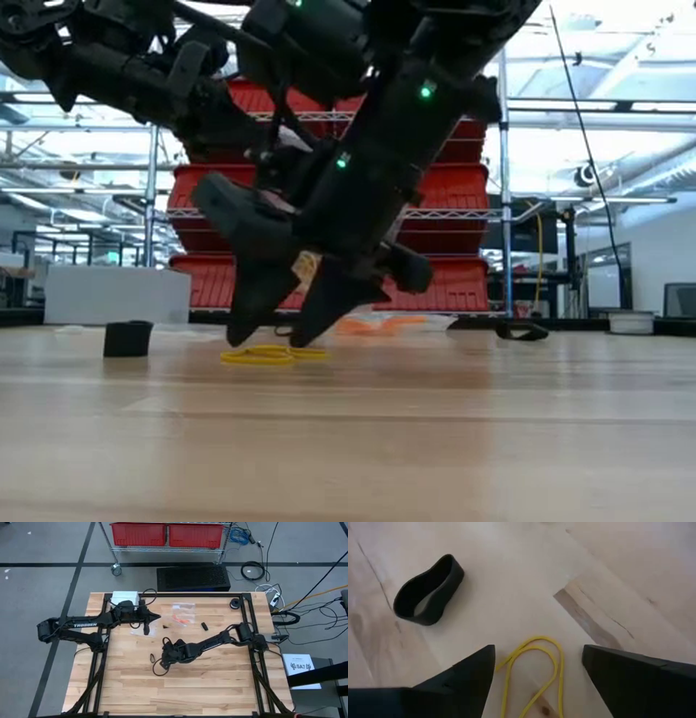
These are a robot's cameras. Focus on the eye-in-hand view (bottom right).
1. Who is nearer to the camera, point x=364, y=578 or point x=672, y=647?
point x=672, y=647
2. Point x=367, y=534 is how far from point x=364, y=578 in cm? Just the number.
4.6
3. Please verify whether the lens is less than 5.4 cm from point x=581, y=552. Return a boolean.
false
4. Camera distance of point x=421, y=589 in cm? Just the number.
12.5
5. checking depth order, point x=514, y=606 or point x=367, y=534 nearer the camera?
point x=514, y=606
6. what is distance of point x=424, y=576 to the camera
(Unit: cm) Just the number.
12.0
